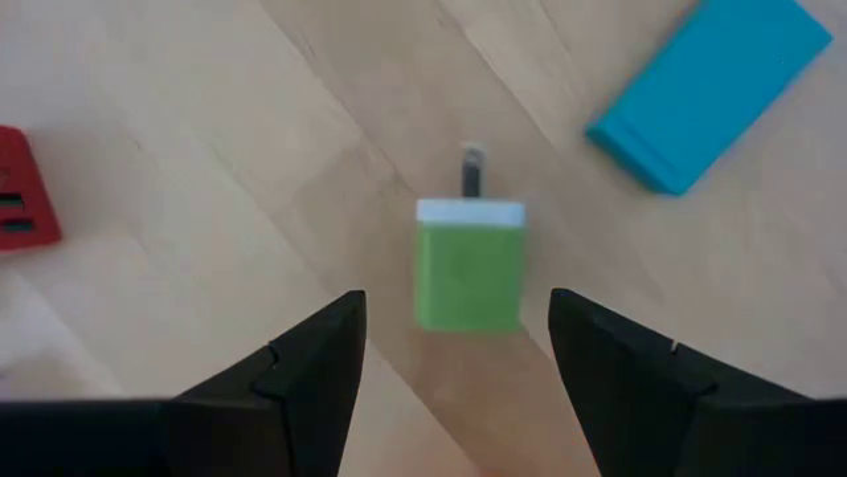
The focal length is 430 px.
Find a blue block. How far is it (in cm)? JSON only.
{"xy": [748, 41], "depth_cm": 12.3}
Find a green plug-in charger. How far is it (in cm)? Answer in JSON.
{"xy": [471, 227], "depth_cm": 12.0}
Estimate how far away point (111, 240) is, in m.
0.162
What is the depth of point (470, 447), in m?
0.161
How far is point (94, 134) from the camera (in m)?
0.158
